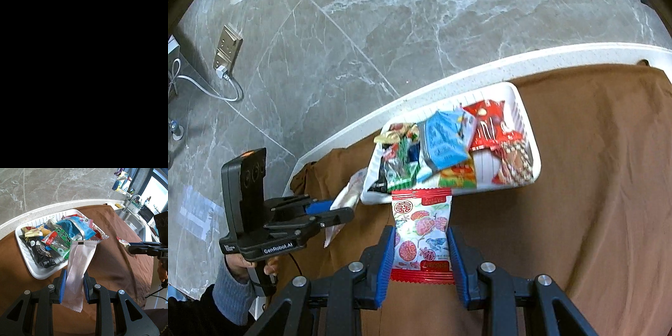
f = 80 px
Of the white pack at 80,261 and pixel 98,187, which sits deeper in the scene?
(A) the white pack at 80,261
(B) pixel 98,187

(B)

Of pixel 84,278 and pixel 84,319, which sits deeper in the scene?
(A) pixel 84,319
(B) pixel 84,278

(A)

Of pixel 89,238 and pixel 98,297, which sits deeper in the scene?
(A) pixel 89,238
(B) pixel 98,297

(A)

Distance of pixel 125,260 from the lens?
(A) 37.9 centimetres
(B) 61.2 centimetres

(A)

